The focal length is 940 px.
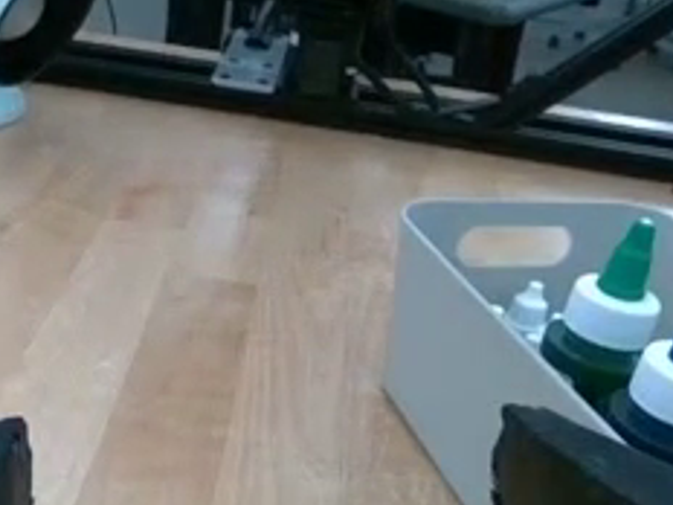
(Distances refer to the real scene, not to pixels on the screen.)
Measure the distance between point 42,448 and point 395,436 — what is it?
14.7 centimetres

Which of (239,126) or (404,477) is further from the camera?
(239,126)

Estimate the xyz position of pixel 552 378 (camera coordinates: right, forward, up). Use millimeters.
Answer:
(62, 294, -38)

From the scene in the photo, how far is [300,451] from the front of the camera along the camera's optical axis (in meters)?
0.380

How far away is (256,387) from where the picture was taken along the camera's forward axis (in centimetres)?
41.4

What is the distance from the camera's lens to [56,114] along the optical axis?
2.220ft

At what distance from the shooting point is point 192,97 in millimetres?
735

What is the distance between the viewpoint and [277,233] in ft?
1.831

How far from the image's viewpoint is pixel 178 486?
13.57 inches

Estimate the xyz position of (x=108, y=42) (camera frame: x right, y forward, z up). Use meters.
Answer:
(-0.193, 0.776, 0.178)

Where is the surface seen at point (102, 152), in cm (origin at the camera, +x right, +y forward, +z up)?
(-15.9, 62.1, 6.8)

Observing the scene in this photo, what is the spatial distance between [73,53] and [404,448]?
0.492 metres

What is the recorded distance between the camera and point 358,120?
0.746 metres

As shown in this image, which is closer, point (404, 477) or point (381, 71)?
point (404, 477)

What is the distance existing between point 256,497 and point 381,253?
237 mm

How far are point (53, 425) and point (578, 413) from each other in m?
0.196

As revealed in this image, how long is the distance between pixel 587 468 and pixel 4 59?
589 mm

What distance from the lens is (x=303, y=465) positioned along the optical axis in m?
0.372

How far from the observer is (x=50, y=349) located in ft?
1.329

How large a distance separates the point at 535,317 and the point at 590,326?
0.299 ft
